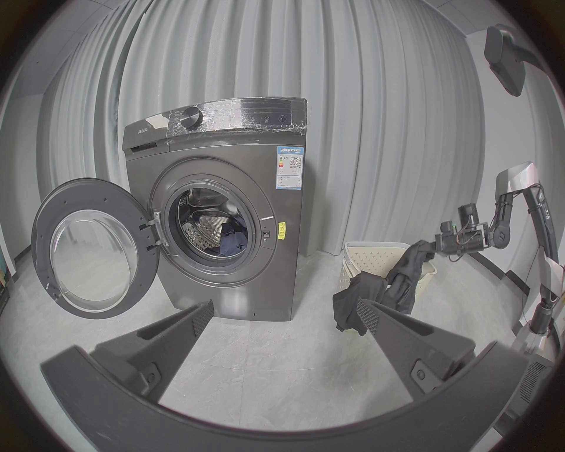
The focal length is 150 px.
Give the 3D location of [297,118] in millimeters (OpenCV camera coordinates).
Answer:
(37, -254, 320)

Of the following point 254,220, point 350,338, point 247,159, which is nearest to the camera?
point 247,159

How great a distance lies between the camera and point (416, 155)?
84.8cm

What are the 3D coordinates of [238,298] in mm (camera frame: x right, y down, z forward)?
(-173, 292, 560)

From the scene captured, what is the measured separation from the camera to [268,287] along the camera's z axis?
53.4 centimetres

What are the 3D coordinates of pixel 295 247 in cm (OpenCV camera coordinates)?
(4.0, 6.8, 46.6)

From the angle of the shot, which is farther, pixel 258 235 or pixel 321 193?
pixel 321 193

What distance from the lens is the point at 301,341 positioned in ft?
1.809

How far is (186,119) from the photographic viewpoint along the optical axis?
30.2cm

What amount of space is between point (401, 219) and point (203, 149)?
1.389m

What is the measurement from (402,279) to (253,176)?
0.595 meters

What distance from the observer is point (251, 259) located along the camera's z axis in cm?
49.1

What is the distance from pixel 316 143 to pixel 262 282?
795 millimetres

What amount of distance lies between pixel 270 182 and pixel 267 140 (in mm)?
106

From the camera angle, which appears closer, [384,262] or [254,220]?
[254,220]

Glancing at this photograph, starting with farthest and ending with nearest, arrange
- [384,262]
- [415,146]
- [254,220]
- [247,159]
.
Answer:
[415,146] → [384,262] → [254,220] → [247,159]

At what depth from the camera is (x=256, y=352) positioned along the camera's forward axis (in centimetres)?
50.1

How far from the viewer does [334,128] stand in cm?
85.6

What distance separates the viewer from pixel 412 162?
0.884 m

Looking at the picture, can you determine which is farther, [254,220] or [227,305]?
[227,305]

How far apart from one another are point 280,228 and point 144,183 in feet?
1.539

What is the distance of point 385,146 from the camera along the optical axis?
88.0 cm

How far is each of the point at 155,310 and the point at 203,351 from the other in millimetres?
367
